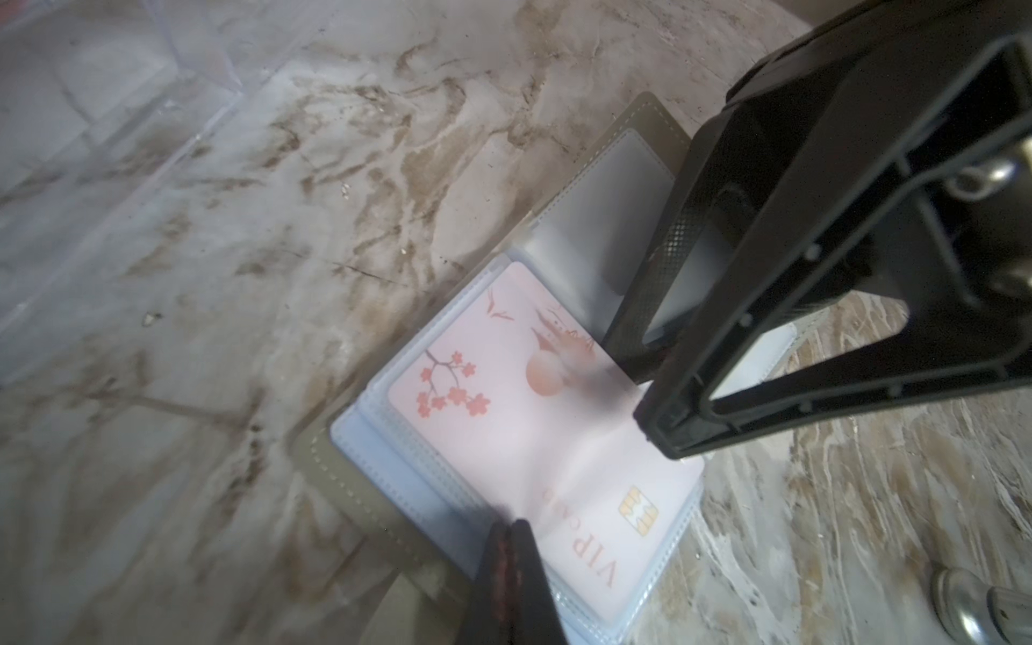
Give an estimate of the overall length of the white-pinkish card. Give it in centimeters. Tell me briefly.
=> Roughly 8.1 centimeters.
How wide is the white-pinkish card from the gripper's point of view? Give it in centimeters. Tell me briefly.
=> 5.2 centimeters wide.
please estimate depth for the white-pinkish card
Give it in centimeters. Tell me briefly.
=> Close to 9.8 centimeters.
